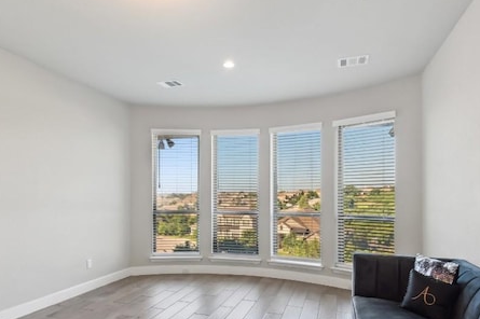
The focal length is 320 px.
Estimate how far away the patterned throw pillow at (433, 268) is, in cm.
240.2
